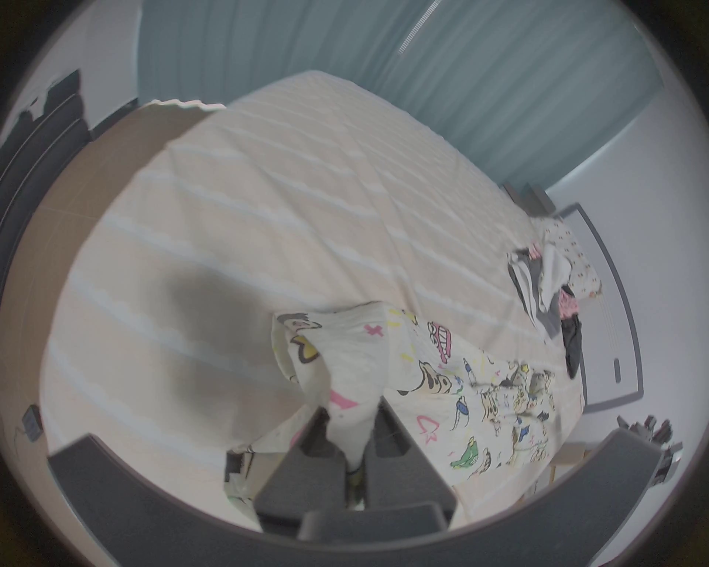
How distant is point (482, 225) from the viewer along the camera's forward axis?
48.0 centimetres

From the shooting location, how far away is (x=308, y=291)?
0.590 ft

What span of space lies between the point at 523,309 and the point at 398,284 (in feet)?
1.475

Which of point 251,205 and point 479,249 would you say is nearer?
point 251,205

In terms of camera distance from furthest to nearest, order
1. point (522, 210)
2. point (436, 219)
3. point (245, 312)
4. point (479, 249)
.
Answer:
point (522, 210) > point (479, 249) > point (436, 219) > point (245, 312)

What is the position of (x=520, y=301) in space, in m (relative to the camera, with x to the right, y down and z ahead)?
(0.459, 0.048, 0.421)

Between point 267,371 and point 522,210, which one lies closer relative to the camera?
point 267,371

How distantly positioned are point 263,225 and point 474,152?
5.171 ft

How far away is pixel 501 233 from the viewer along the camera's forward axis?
55.2cm

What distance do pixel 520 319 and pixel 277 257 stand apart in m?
0.540

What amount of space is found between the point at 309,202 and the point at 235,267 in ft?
0.403

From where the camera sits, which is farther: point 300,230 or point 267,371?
point 300,230

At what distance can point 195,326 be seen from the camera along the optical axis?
125 millimetres

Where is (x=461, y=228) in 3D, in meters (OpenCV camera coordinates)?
(0.243, -0.125, 0.391)

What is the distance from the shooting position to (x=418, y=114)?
2.939 feet

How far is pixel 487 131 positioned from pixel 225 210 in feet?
5.181

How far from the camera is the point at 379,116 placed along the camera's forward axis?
515 millimetres

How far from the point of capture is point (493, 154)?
1.045 m

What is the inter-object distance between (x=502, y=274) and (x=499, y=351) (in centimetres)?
22.8

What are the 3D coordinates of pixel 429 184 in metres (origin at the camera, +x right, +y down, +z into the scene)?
(0.182, -0.239, 0.412)

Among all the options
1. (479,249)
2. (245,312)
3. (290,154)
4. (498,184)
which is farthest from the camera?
(498,184)

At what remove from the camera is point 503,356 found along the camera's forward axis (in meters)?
0.284

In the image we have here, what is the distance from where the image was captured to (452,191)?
47.3 cm
